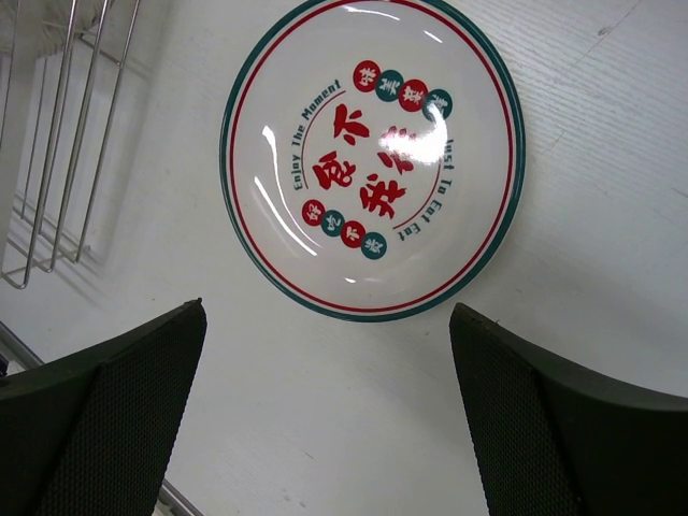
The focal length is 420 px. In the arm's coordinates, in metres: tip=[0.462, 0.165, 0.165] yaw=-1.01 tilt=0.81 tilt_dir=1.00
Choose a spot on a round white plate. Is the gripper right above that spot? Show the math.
Round white plate: pixel (373, 142)
Going straight down, the gripper lands at: (419, 259)
Error right in the image ≈ -0.033 m
Error up in the image ≈ 0.073 m
Image right, in the arm's axes = (cos(yaw), sin(yaw)) = (cos(-1.01), sin(-1.01)) = (0.532, -0.847)
Image up, in the arm's axes = (-sin(yaw), cos(yaw)) = (0.847, 0.532)
Move = error right × image right + error up × image up = -0.033 × (0.532, -0.847) + 0.073 × (0.847, 0.532) = (0.044, 0.067) m
New position = tip + move = (0.462, 0.165) + (0.044, 0.067) = (0.506, 0.232) m
Distance to move = √(0.044² + 0.067²) = 0.080 m
Lined up (within 0.02 m)? 0.080 ≥ 0.02, so no
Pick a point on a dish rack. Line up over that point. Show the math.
Dish rack: pixel (54, 145)
Going straight down, the gripper lands at: (419, 259)
Error right in the image ≈ -0.379 m
Error up in the image ≈ 0.086 m
Image right, in the arm's axes = (cos(yaw), sin(yaw)) = (cos(-1.01), sin(-1.01)) = (0.532, -0.847)
Image up, in the arm's axes = (-sin(yaw), cos(yaw)) = (0.847, 0.532)
Move = error right × image right + error up × image up = -0.379 × (0.532, -0.847) + 0.086 × (0.847, 0.532) = (-0.129, 0.367) m
New position = tip + move = (0.462, 0.165) + (-0.129, 0.367) = (0.333, 0.532) m
Distance to move = √((-0.129)² + 0.367²) = 0.389 m
Lined up before the move (within 0.02 m)? 0.389 ≥ 0.02, so no
